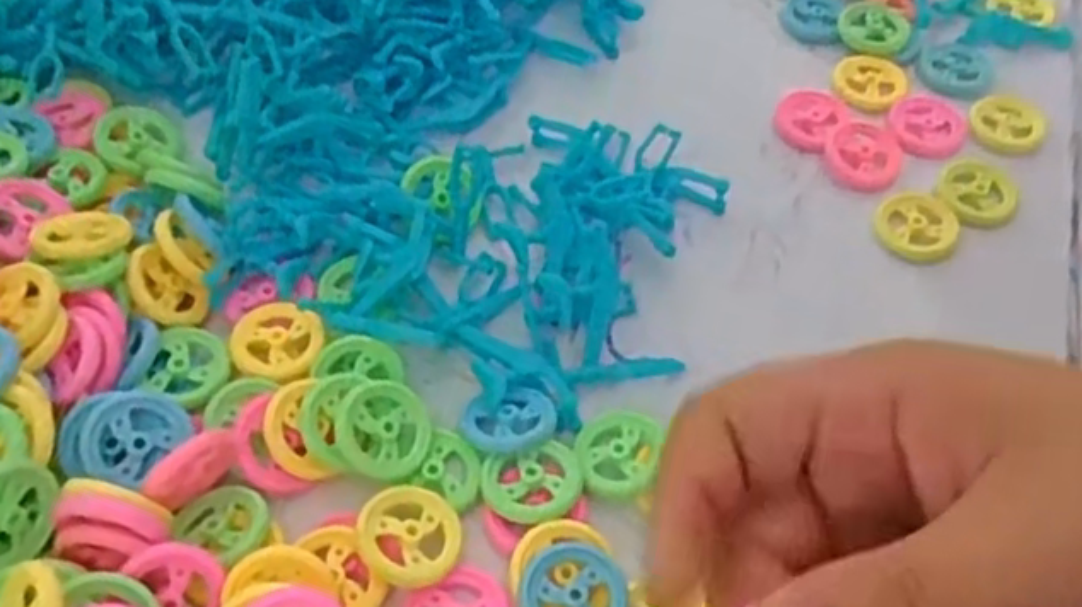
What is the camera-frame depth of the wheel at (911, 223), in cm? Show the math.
Edge pixels: (873, 227), (960, 227)
Real size parallel to the image plane ≈ 3.2 cm
Size in the image = 960 − 873 = 87 px
Focal length ≈ 1040 px
Depth = focal length × real size ÷ size in the image = 1040 × 3.2 ÷ 87 = 38.3 cm
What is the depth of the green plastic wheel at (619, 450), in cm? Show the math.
Edge pixels: (573, 449), (661, 449)
Real size parallel to the image plane ≈ 2.6 cm
Size in the image = 661 − 573 = 88 px
Depth = focal length × real size ÷ size in the image = 1040 × 2.6 ÷ 88 = 30.7 cm
